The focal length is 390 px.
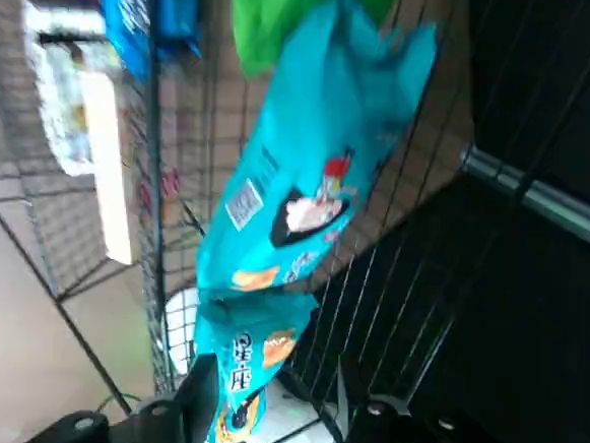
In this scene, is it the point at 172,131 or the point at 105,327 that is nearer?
the point at 172,131

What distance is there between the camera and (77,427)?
9.7 centimetres

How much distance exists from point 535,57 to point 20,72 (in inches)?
27.25

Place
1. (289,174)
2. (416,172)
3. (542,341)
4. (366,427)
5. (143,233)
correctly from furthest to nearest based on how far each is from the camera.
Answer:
(416,172), (542,341), (143,233), (289,174), (366,427)

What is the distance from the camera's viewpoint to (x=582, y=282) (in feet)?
2.12

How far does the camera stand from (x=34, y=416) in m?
0.65

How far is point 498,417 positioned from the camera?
58.2 centimetres

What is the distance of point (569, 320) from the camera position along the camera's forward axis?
0.62m

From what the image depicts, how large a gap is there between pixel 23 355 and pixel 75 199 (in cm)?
26.9

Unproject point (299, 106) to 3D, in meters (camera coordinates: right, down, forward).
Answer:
(0.002, -0.050, 0.173)

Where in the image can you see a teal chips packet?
(242,378)

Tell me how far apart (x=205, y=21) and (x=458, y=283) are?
2.014 feet

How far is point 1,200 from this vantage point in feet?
1.48

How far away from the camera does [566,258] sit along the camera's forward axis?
68.1 cm

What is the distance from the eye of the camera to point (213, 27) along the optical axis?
1.534ft

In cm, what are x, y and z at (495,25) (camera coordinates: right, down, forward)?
(32.6, -31.9, 63.9)

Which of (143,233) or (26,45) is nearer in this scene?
(143,233)

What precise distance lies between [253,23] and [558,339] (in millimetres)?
668
